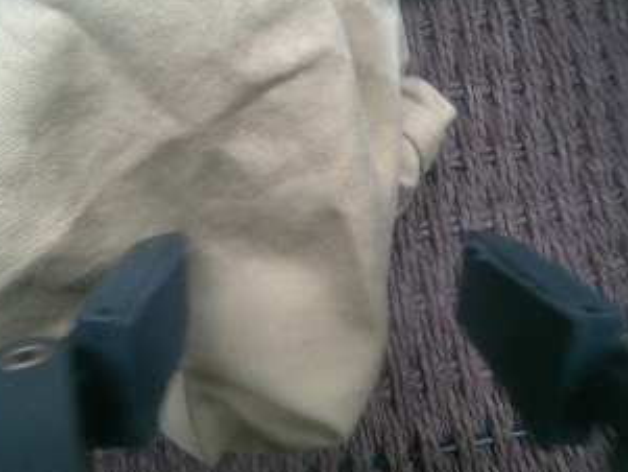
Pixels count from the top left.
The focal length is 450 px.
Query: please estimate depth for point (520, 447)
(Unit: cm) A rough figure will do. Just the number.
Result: 15
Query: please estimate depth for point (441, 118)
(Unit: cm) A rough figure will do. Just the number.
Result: 14
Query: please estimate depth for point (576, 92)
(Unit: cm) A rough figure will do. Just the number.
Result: 19
